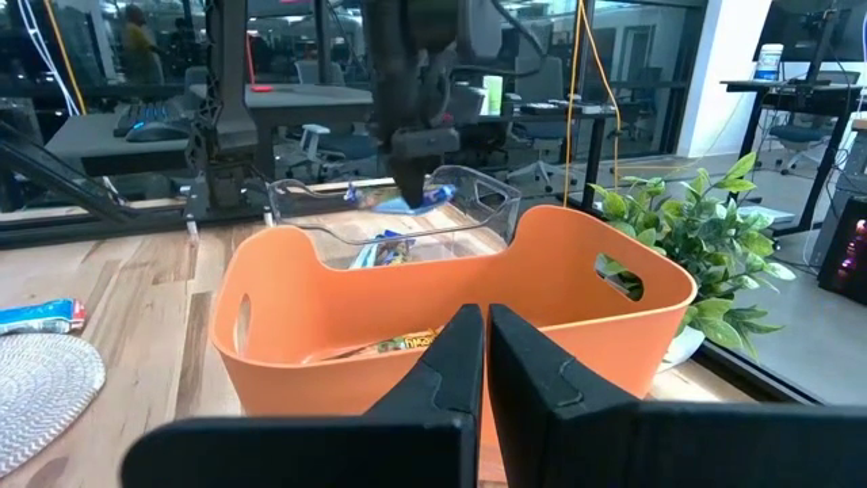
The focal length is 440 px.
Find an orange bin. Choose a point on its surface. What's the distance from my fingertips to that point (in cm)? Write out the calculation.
Where the fingertips would meet: pixel (485, 317), depth: about 10.9 cm
Orange bin: pixel (320, 309), depth: about 37.2 cm
Ahead = object depth - fingertip depth = 37.2 - 10.9 = 26.3 cm
Right of the fingertips: about -11.4 cm
Down from the fingertips: about 3.8 cm
Distance = sqrt(ahead^2 + right^2 + down^2) = sqrt(26.3^2 + (-11.4)^2 + 3.8^2) = 28.9 cm
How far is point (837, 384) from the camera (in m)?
1.63
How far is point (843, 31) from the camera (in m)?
2.60
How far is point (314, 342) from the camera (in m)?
0.38
